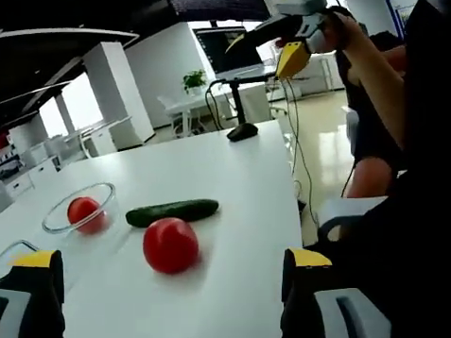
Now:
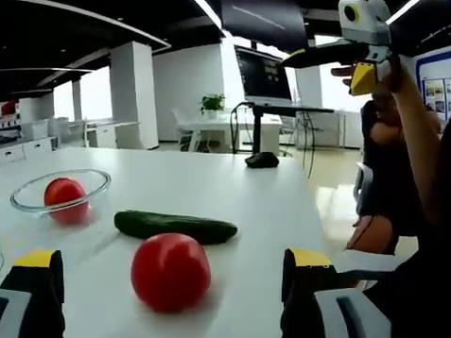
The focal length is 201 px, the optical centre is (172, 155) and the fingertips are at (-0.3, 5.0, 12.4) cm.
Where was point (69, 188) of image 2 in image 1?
[86, 204]
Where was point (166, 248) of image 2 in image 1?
[162, 230]
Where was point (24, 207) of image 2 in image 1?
[55, 230]
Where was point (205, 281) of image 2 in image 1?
[194, 249]
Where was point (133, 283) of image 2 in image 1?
[146, 259]
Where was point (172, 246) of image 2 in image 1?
[165, 227]
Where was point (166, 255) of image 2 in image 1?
[162, 235]
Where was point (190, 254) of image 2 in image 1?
[179, 231]
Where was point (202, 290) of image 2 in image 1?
[193, 255]
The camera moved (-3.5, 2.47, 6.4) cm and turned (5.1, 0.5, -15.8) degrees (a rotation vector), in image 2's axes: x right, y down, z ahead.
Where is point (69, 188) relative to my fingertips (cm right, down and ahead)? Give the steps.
In image 1: (86, 204)
Lens distortion: too large to triangulate
Estimated depth ≈ 26.9 cm
Right of the camera ≈ -15.4 cm
Down from the camera ≈ 4.9 cm
From the fingertips = (right, down, depth) − fingertips = (-15.4, 4.9, 26.9) − (-0.3, 5.0, 12.4) = (-15.1, -0.1, 14.5) cm
Would the fingertips close on that exact spot? no
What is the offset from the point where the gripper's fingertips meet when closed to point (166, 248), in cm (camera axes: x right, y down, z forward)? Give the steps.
In image 1: (162, 230)
Lens distortion: too large to triangulate
Estimated depth ≈ 13.9 cm
Right of the camera ≈ -0.4 cm
Down from the camera ≈ 7.0 cm
From the fingertips = (right, down, depth) − fingertips = (-0.4, 7.0, 13.9) − (-0.3, 5.0, 12.4) = (-0.1, 2.0, 1.5) cm
Would the fingertips close on that exact spot? no
